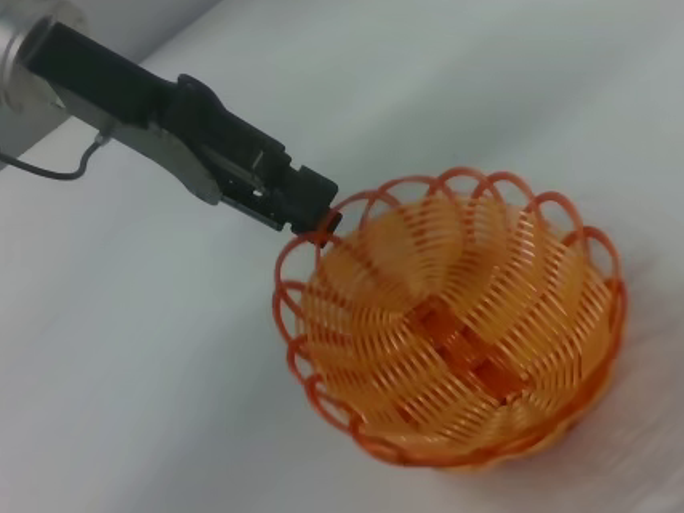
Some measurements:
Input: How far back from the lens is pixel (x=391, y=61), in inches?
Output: The camera is 24.3 inches from pixel (x=391, y=61).
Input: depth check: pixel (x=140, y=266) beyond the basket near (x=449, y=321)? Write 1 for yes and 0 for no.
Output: 1
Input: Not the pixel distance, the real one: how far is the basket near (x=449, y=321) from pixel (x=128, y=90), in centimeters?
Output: 16.1 centimeters
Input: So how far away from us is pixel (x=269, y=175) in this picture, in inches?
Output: That's 16.3 inches.
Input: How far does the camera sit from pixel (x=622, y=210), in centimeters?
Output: The depth is 41.8 centimeters.
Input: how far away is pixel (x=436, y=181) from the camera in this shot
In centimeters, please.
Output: Close to 44.4 centimeters.
